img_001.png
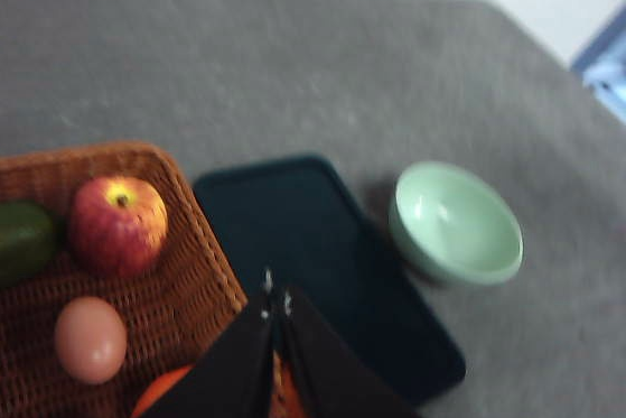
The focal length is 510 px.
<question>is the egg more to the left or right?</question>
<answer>left</answer>
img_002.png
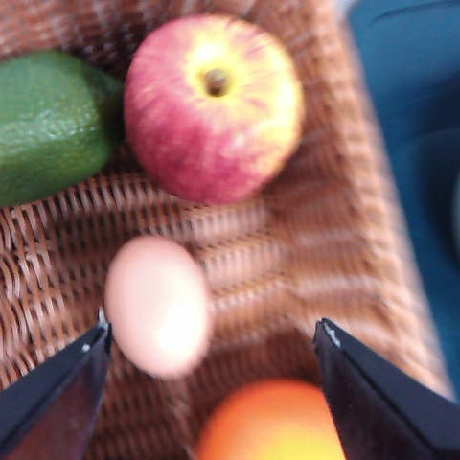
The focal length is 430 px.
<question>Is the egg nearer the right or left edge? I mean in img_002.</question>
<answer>left</answer>
